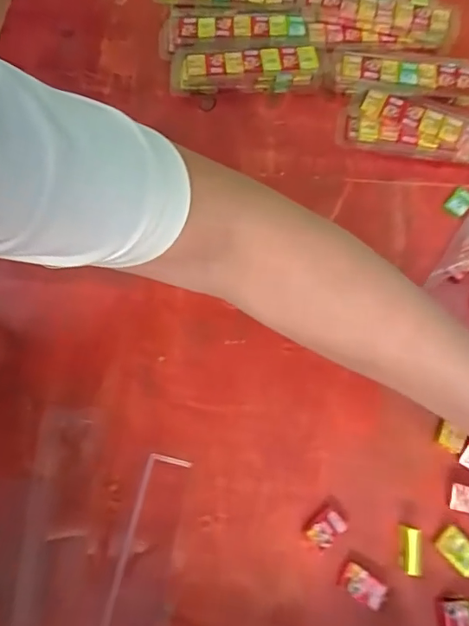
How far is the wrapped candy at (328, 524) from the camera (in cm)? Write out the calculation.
Edges: (308, 542), (341, 511)
True span ≈ 2.8 cm
Span in the image = √((341 − 308)² + (542 − 511)²) = 45 px
Focal length ≈ 490 px
Distance = focal length × true span / span in the image = 490 × 2.8 / 45 = 30.5 cm
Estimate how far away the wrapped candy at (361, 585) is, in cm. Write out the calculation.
Edges: (342, 569), (384, 603)
True span ≈ 3.3 cm
Span in the image = √((384 − 342)² + (603 − 569)²) = 54 px
Distance = focal length × true span / span in the image = 490 × 3.3 / 54 = 29.9 cm
